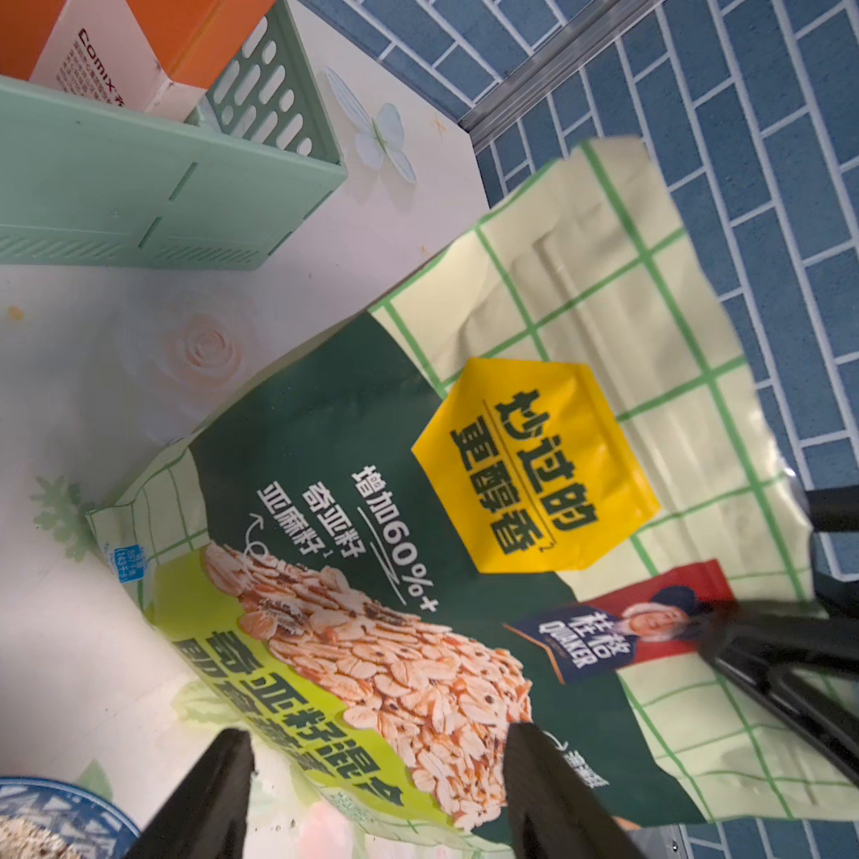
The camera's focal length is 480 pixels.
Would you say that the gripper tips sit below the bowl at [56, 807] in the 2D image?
no
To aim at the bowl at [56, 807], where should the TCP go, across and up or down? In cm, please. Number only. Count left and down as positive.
[+9.3, +5.8]
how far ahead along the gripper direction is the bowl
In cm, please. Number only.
1.9
